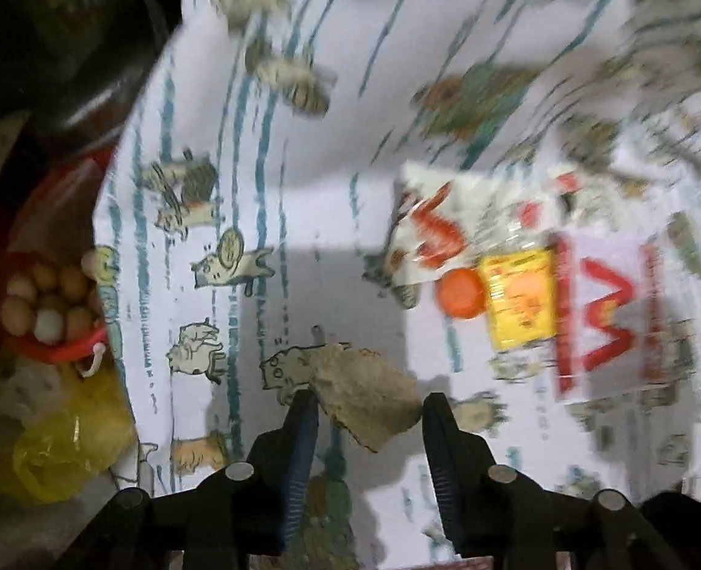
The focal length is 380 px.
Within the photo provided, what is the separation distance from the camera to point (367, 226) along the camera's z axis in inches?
9.36

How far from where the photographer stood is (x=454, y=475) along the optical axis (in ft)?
0.255

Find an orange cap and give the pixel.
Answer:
(460, 293)

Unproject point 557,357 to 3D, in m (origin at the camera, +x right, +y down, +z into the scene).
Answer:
(0.134, 0.046, 0.214)

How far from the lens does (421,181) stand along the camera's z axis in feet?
0.682

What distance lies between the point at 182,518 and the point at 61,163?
0.464m

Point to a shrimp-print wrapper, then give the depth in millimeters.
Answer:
(441, 221), 217 millimeters

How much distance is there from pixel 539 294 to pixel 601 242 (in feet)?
0.217

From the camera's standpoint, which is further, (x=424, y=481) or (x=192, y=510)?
(x=424, y=481)

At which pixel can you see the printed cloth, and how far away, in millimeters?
(306, 172), 216 millimeters

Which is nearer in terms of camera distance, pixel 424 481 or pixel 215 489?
pixel 215 489

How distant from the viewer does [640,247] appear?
8.76 inches

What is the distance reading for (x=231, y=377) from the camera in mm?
200

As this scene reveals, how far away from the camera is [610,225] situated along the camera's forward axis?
0.244 meters

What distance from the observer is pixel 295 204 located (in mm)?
238

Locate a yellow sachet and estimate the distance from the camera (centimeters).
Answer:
(521, 295), 21.8 centimeters

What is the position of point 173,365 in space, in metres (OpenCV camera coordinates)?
(-0.105, 0.046, 0.200)

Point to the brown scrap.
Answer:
[366,395]

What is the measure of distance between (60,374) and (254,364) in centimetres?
31.0

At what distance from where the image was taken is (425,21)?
118 mm

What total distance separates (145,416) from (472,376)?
0.199 meters

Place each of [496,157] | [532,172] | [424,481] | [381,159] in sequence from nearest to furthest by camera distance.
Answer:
[424,481], [381,159], [496,157], [532,172]
